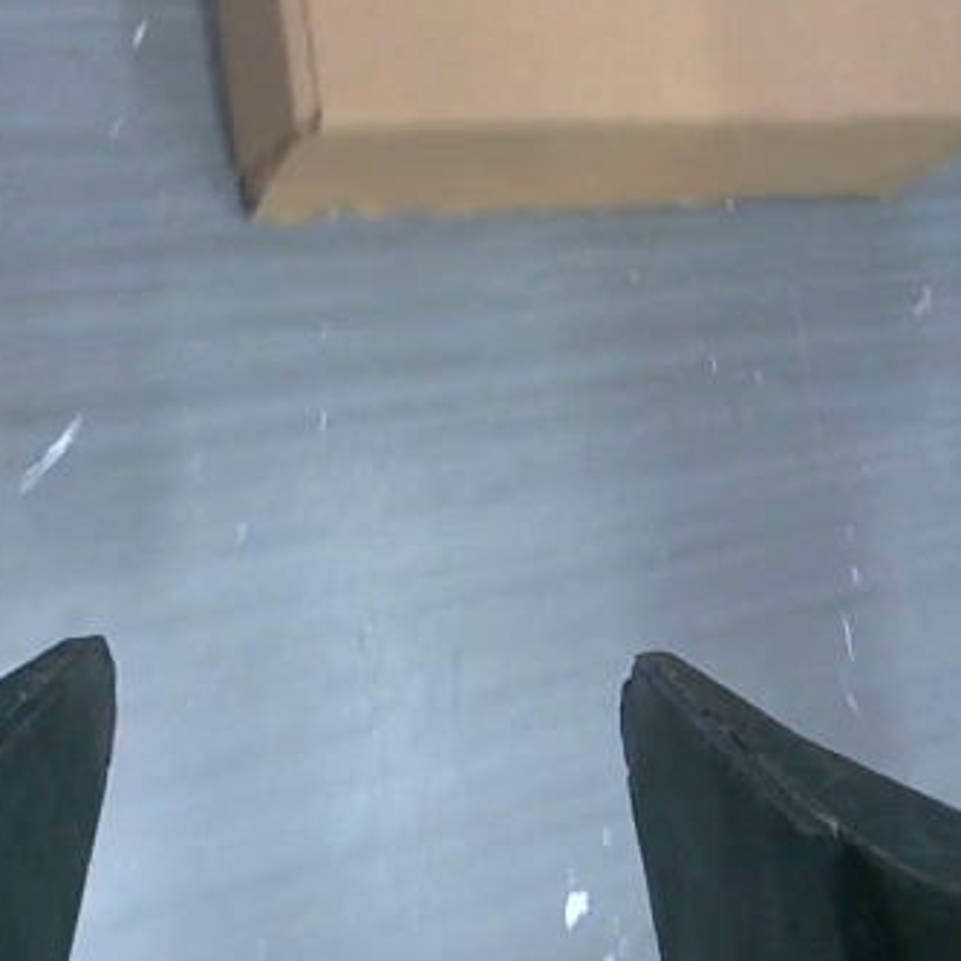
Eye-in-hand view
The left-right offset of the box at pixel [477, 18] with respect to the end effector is 2.8 cm to the right.
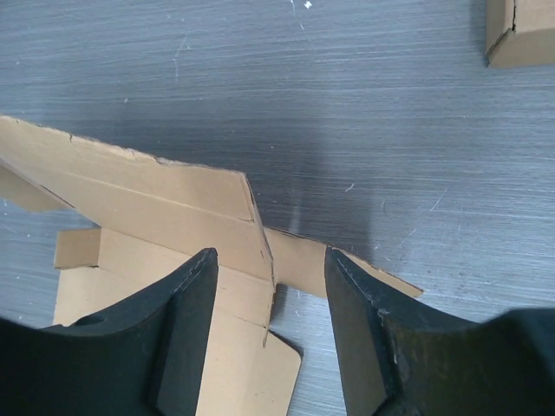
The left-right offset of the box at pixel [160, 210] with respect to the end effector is 9.3 cm to the left.
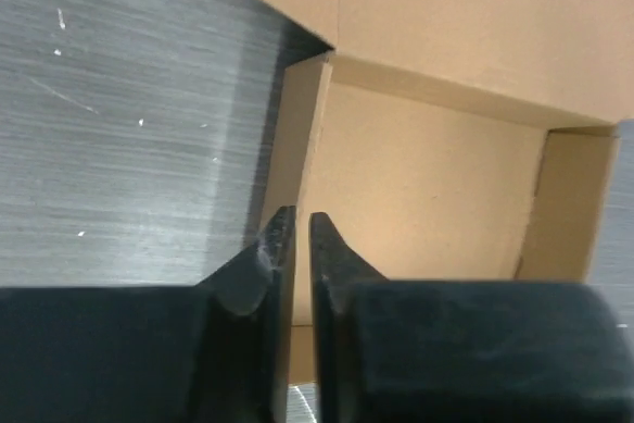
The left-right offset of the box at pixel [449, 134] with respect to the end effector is 11.8 cm to the right.
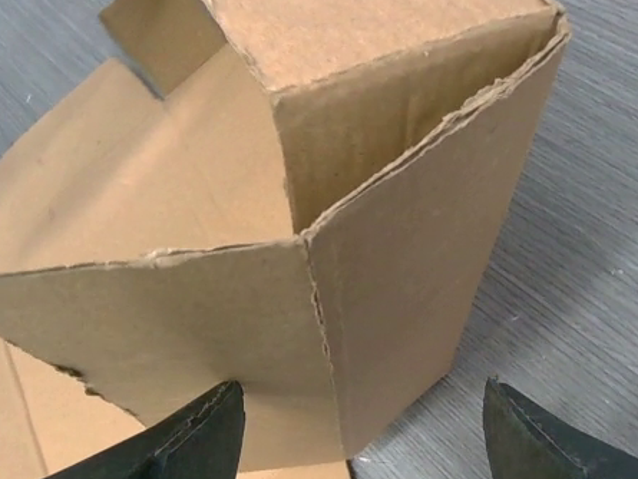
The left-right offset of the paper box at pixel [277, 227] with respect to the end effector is 4.7 cm to the left.
